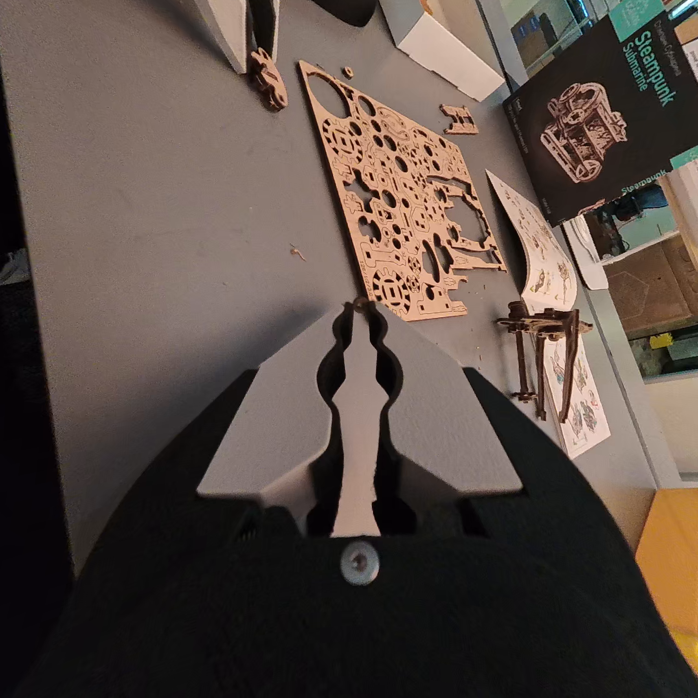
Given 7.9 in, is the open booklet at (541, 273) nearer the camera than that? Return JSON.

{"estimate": false}

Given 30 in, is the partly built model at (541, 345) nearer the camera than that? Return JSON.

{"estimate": true}

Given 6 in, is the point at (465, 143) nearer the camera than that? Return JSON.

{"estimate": false}

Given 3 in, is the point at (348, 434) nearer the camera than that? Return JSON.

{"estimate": false}

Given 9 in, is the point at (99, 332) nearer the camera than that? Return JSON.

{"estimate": true}

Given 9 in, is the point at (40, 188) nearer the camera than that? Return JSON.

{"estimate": true}

